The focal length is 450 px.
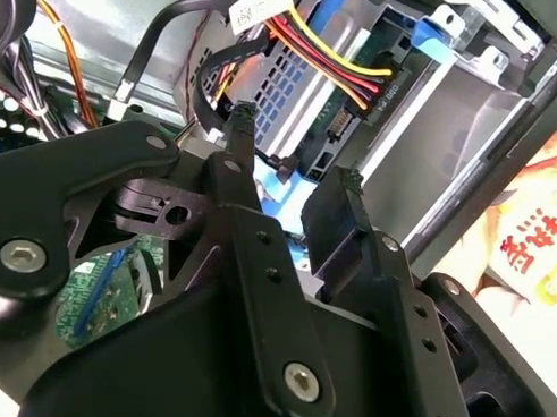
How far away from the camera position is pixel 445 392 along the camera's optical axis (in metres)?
0.08

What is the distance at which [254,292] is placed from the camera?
0.248 ft

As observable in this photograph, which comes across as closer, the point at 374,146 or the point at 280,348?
the point at 280,348

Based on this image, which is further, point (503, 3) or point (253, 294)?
point (503, 3)

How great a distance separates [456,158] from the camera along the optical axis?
0.23 meters

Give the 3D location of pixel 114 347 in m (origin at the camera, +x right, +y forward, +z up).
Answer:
(-0.023, 0.063, -0.020)

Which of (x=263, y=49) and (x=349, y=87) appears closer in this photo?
(x=349, y=87)

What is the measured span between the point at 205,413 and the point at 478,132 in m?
0.20

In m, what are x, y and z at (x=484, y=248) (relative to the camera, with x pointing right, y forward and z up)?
(0.211, 0.474, -0.041)

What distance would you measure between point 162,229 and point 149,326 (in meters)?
0.04

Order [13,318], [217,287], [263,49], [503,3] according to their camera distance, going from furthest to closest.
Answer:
[263,49]
[503,3]
[217,287]
[13,318]

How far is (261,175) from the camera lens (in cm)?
19.0

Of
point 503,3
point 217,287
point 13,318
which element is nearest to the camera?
point 13,318

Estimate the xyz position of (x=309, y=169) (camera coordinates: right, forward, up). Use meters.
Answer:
(0.012, 0.187, 0.016)

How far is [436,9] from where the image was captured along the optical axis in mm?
157

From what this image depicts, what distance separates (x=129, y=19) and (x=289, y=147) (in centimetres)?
15.0

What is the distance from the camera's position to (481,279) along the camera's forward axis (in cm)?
69.0

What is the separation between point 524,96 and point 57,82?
0.25 m

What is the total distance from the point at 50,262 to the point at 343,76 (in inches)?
5.04

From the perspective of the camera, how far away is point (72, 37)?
256mm

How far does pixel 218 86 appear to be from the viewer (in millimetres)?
235

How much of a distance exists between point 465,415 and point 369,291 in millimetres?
35

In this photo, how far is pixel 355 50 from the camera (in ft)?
0.55
